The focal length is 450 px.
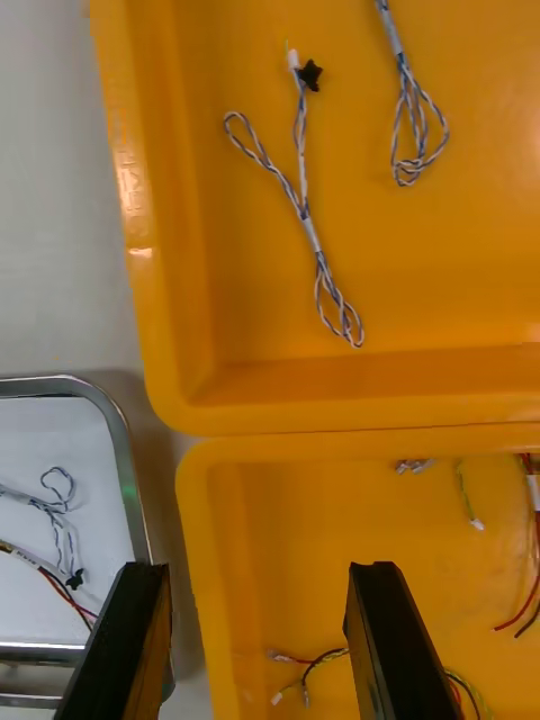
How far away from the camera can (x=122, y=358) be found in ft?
0.936

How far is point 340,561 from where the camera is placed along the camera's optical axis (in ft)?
0.979

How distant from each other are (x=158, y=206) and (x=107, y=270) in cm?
9.1

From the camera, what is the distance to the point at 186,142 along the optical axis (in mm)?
240

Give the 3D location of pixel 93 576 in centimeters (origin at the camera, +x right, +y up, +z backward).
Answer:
(-12.4, -16.1, -32.7)

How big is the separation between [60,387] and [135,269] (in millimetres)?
107

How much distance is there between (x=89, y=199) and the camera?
0.262m

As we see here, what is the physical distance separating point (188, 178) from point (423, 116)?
0.127 meters

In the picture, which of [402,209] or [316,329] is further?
[316,329]

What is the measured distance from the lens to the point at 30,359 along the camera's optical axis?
29.3 centimetres

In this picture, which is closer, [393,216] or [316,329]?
[393,216]

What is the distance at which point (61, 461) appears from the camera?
0.999 feet

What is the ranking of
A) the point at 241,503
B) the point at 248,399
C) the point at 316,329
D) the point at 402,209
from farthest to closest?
the point at 241,503, the point at 316,329, the point at 402,209, the point at 248,399

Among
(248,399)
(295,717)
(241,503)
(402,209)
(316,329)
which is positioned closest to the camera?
(248,399)

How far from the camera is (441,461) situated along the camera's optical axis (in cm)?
27.2

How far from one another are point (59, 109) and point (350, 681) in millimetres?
426

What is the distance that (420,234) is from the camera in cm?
24.2

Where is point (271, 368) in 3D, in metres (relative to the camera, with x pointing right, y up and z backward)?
(0.006, -0.005, -0.259)

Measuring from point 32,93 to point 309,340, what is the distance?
0.213m

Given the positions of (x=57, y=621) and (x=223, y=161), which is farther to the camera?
(x=57, y=621)

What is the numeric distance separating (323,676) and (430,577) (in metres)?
0.115

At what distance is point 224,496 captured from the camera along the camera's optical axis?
25.9 cm

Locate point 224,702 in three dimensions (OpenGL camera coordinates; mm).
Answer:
(-21, -202, -259)
